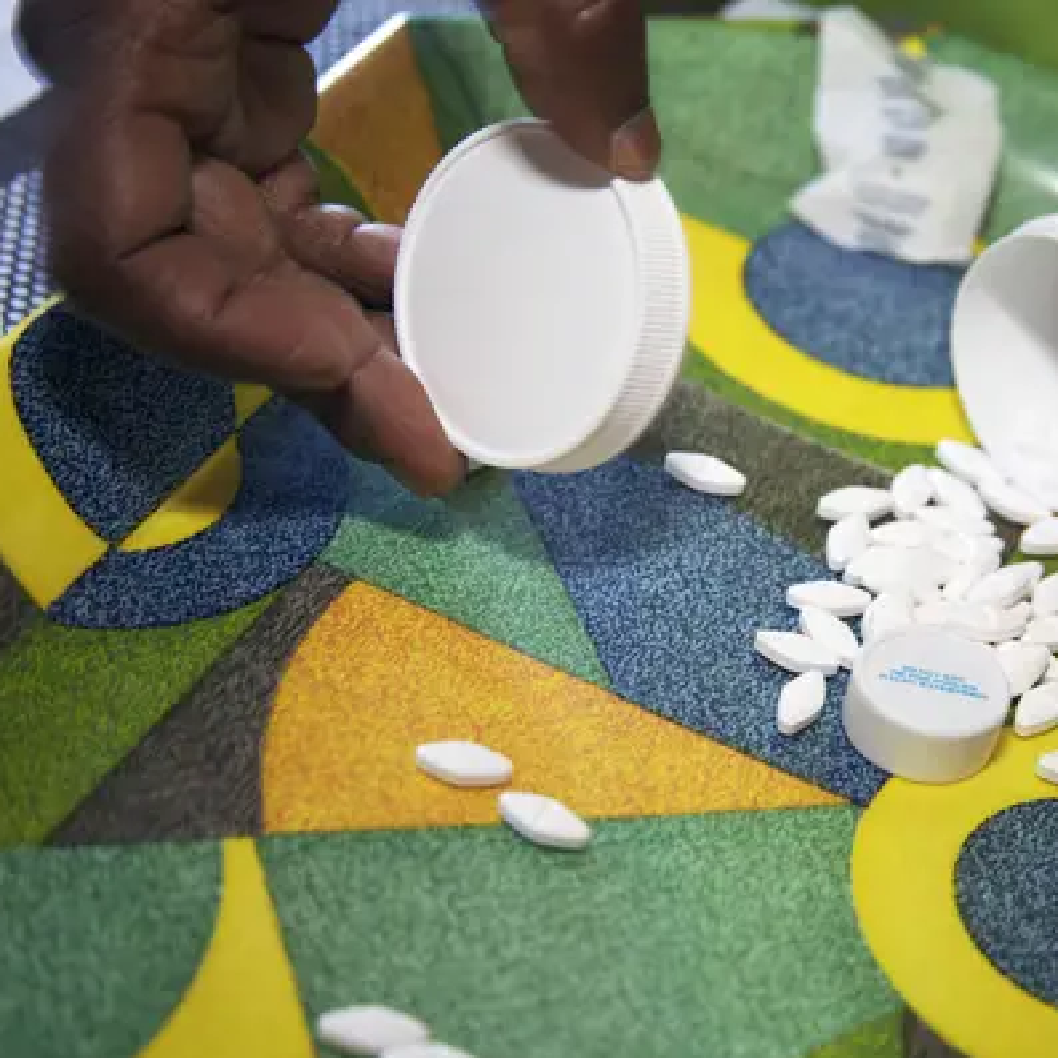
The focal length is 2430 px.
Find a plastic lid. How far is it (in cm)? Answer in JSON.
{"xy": [542, 302], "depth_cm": 39.5}
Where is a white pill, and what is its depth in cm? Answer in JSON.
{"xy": [369, 1030], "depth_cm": 34.0}
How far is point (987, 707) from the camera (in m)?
0.392
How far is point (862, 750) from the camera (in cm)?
39.4
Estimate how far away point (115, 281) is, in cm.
35.7
